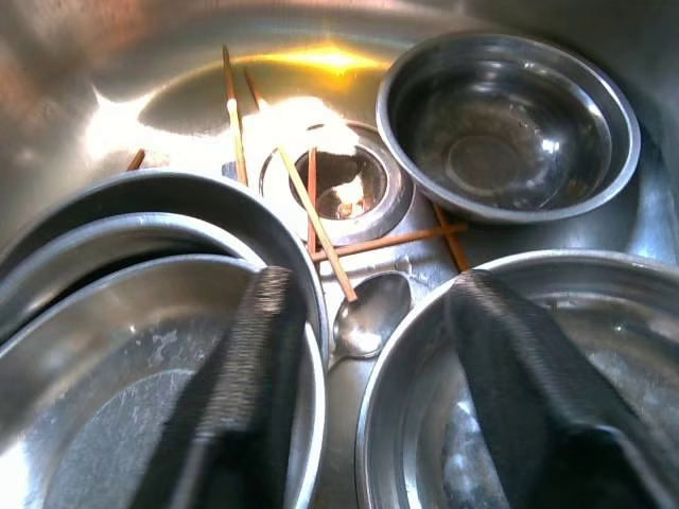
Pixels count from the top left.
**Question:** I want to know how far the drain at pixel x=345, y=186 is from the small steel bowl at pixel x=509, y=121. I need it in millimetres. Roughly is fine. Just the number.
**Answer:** 126

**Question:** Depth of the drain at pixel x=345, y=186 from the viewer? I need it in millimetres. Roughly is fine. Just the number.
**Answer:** 314

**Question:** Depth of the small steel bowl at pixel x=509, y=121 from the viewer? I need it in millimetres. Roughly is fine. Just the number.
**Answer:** 307

